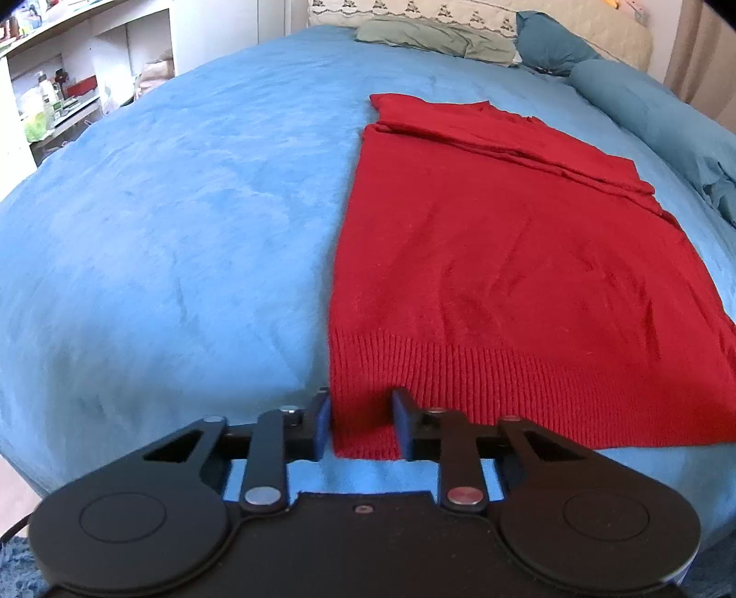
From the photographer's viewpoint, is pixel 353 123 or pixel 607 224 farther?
pixel 353 123

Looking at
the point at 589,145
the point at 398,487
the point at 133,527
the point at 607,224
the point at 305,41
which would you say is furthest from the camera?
the point at 305,41

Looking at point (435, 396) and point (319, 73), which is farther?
point (319, 73)

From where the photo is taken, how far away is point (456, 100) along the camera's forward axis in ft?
1.606

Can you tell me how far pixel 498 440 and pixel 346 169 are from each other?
0.267m

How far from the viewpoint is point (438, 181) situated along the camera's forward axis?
283mm

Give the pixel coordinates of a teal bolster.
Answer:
(652, 106)

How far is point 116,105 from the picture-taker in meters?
0.725

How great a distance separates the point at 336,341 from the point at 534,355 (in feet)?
0.343

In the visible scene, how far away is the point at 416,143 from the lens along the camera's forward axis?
13.09 inches

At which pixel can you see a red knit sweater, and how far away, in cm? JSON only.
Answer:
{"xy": [506, 257], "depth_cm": 22.4}

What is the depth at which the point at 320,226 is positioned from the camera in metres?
0.234

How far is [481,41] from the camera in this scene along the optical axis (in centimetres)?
92.9

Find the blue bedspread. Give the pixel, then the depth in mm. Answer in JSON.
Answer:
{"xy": [183, 229], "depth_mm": 225}

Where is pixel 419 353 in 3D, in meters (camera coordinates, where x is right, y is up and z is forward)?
(0.026, -0.016, 0.163)

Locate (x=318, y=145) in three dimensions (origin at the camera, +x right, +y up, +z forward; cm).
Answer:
(-4.8, 17.9, 31.6)

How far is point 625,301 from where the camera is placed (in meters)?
0.211

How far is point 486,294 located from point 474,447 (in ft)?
0.429

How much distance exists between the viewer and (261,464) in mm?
73

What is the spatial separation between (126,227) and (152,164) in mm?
114
